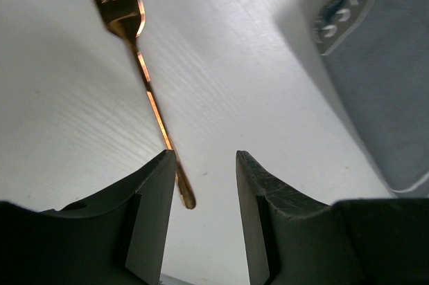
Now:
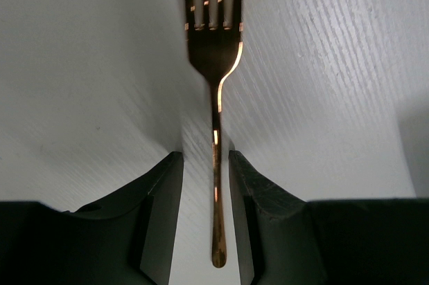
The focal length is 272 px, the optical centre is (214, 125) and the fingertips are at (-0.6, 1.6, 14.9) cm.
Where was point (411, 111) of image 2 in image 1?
[284, 13]
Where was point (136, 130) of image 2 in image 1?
[73, 88]
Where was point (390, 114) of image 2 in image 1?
[267, 17]
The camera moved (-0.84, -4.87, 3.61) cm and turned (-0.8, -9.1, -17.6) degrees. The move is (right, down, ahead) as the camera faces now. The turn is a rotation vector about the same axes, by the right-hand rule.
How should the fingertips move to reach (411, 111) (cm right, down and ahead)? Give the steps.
Same point in image 1: (284, 13)
Lens distortion: small
Corrected for the turn = (284, 13) rotated by (0.8, 9.1, 17.6) degrees = (367, 36)
Shift in y = 36 - 111 = -75 px
Pixels from centre = 36 - 125 = -89 px
Depth = (focal length · move down - pixels from centre · move ahead) / shift = (272 · (-4.87) - (-89) · 3.61) / (-75) = (-1324.64 - (-321.29)) / (-75) = -1003.35 / (-75) = 13.4 cm
Right of the camera = (x - centre x) · depth / focal length = (411 - 214) · 13.4 / 272 = 9.7 cm
Down from the camera = (y - centre y) · depth / focal length = (111 - 125) · 13.4 / 272 = -0.7 cm
From the fingertips = (right, down, depth) - fingertips = (9.7, -0.7, 13.4) - (-0.6, 1.6, 14.9) = (10.3, -2.3, -1.5) cm
If I closed now, would that point be between the fingertips? no
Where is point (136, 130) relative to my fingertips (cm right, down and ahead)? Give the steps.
Same point in image 1: (73, 88)
Lens distortion: small
Corrected for the turn = (73, 88) rotated by (0.8, 9.1, 17.6) degrees = (140, 54)
Shift in y = 54 - 130 = -76 px
Pixels from centre = 54 - 125 = -71 px
Depth = (focal length · move down - pixels from centre · move ahead) / shift = (272 · (-4.87) - (-71) · 3.61) / (-76) = (-1324.64 - (-256.31)) / (-76) = -1068.33 / (-76) = 14.1 cm
Right of the camera = (x - centre x) · depth / focal length = (136 - 214) · 14.1 / 272 = -4.0 cm
Down from the camera = (y - centre y) · depth / focal length = (130 - 125) · 14.1 / 272 = 0.3 cm
From the fingertips = (right, down, depth) - fingertips = (-4.0, 0.3, 14.1) - (-0.6, 1.6, 14.9) = (-3.4, -1.3, -0.8) cm
If I closed now, would that point be between the fingertips? maybe
